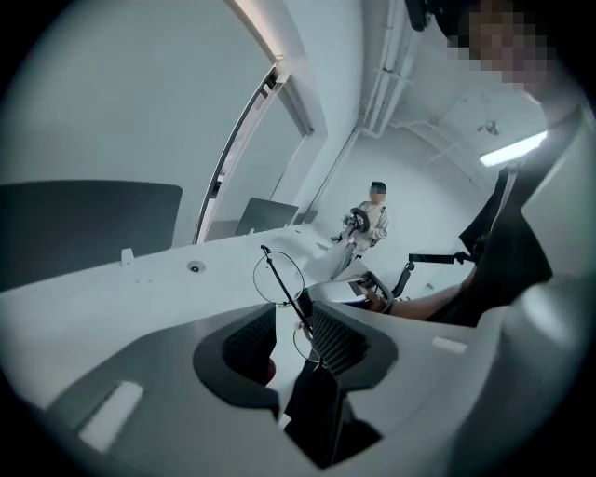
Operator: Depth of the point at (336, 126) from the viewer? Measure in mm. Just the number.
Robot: 1300
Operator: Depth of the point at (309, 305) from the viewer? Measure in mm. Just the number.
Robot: 117
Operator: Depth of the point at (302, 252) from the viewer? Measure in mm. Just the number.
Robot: 1118
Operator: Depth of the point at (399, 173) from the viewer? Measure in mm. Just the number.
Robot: 2067
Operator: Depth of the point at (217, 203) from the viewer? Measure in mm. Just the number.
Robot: 835
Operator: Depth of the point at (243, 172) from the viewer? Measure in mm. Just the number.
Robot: 866
